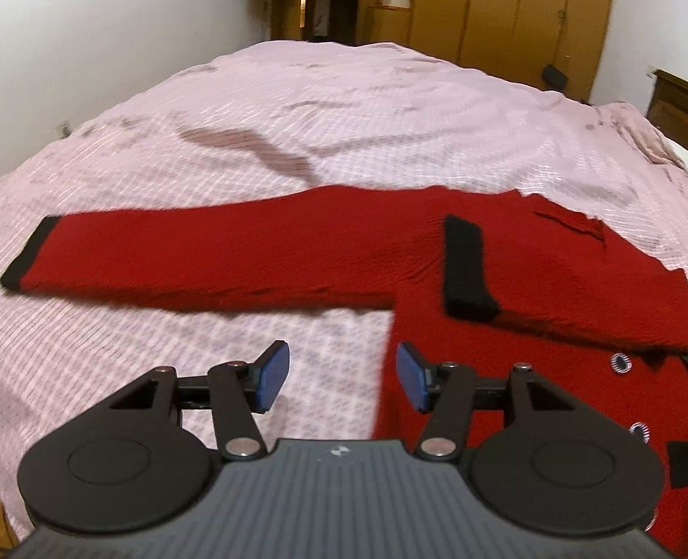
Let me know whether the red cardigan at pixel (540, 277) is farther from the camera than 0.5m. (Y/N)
N

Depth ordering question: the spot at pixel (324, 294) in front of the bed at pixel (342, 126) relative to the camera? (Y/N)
Y

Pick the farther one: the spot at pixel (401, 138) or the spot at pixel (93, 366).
spot at pixel (401, 138)

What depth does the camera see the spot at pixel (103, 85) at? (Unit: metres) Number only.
1.202

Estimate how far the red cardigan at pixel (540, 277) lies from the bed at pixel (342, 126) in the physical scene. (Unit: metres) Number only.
0.341

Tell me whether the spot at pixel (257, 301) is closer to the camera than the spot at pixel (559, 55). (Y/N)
Y

